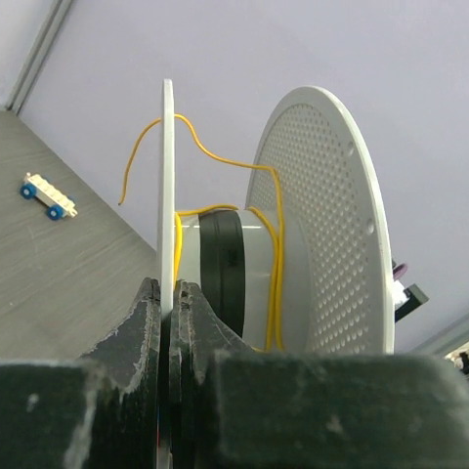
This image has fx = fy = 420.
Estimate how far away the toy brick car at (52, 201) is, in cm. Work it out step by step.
True span ≈ 11.1 cm
Endpoints: (24, 180), (71, 216)
Apparent span = √((71 − 24)² + (216 − 180)²) = 59 px
Depth = focal length × true span / apparent span = 420 × 11.1 / 59 = 79.0 cm
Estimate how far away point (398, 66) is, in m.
0.70
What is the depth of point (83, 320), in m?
0.68
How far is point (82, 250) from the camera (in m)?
0.80
